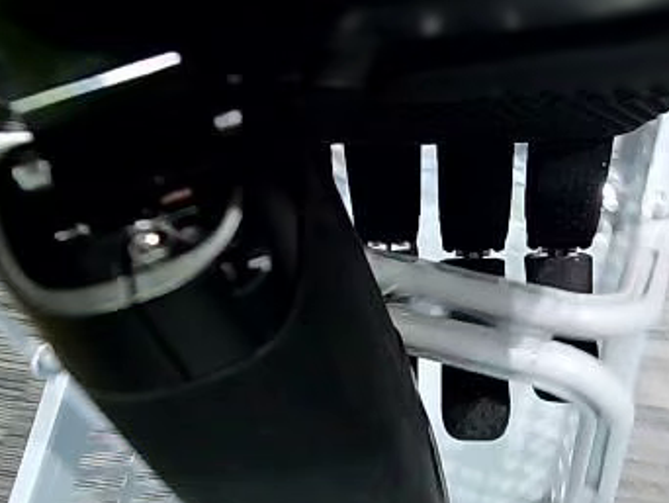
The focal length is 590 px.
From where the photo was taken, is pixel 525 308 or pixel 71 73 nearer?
pixel 71 73

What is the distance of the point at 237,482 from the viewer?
7.2 cm

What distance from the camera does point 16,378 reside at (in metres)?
0.690

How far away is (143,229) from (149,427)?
22mm

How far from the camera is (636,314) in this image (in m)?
0.114

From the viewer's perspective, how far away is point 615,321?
11.1 centimetres

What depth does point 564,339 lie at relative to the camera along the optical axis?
0.371 ft

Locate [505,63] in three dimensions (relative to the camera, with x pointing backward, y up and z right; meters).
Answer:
(-0.058, 0.018, 0.017)

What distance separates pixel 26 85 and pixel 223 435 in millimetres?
39

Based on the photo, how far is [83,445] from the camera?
30.8 centimetres

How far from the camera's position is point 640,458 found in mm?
573

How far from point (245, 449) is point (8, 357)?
72.9 cm

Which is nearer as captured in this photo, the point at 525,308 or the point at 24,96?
the point at 24,96

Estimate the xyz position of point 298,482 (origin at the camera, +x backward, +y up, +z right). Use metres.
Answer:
(-0.073, -0.029, -0.005)

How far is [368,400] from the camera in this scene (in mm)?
72

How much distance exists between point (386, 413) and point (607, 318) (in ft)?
0.197

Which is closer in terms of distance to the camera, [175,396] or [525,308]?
[175,396]

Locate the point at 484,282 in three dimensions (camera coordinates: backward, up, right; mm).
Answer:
(-110, -6, 29)

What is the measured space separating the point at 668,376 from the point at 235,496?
684mm

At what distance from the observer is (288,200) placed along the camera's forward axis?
0.202 ft

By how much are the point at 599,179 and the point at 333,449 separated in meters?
0.074
